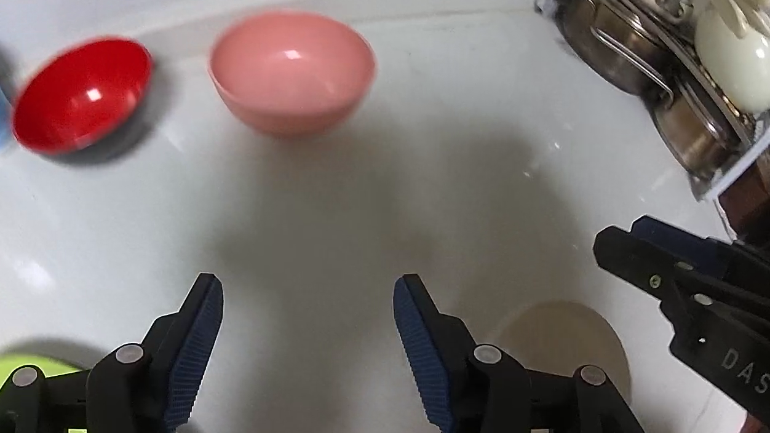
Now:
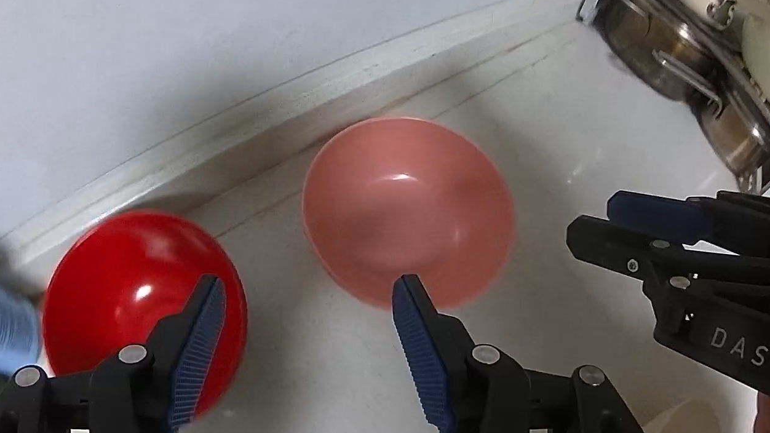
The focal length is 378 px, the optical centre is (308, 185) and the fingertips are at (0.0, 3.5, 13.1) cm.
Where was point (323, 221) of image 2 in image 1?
[226, 65]
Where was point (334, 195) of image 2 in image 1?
[241, 54]
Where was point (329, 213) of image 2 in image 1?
[233, 63]
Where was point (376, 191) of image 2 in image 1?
[276, 62]
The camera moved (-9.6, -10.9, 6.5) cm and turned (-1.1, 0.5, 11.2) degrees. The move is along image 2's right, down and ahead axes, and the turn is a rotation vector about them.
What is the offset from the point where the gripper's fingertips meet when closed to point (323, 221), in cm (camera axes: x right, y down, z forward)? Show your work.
Same point in image 1: (226, 65)
Lens distortion: small
Corrected for the turn = (226, 65) rotated by (1.1, -0.5, -11.2) degrees = (199, 75)
Parallax in y = 75 − 221 = -146 px
Pixels from centre = 75 − 185 = -110 px
Depth = (focal length × move down − pixels from centre × move ahead) / parallax = (378 × (-10.9) − (-110) × 6.5) / (-146) = (-4120.2 − (-715)) / (-146) = -3405.2 / (-146) = 23.3 cm
Right of the camera = (x − centre x) × depth / focal length = (323 − 308) × 23.3 / 378 = 0.9 cm
Down from the camera = (y − centre y) × depth / focal length = (221 − 185) × 23.3 / 378 = 2.2 cm
From the fingertips = (right, down, depth) − fingertips = (0.9, 2.2, 23.3) − (0.0, 3.5, 13.1) = (0.9, -1.3, 10.2) cm
Is that point where the fingertips would close? no
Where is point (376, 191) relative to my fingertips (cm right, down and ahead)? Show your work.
Same point in image 1: (276, 62)
Lens distortion: small
Corrected for the turn = (276, 62) rotated by (1.1, -0.5, -11.2) degrees = (248, 63)
Parallax in x = 248 − 376 = -128 px
Pixels from centre = 248 − 308 = -60 px
Depth = (focal length × move right − pixels from centre × move ahead) / parallax = (378 × (-9.6) − (-60) × 6.5) / (-128) = (-3628.8 − (-390)) / (-128) = -3238.8 / (-128) = 25.3 cm
Right of the camera = (x − centre x) × depth / focal length = (376 − 308) × 25.3 / 378 = 4.6 cm
Down from the camera = (y − centre y) × depth / focal length = (191 − 185) × 25.3 / 378 = 0.4 cm
From the fingertips = (right, down, depth) − fingertips = (4.6, 0.4, 25.3) − (0.0, 3.5, 13.1) = (4.6, -3.1, 12.2) cm
Is that point where the fingertips would close? no
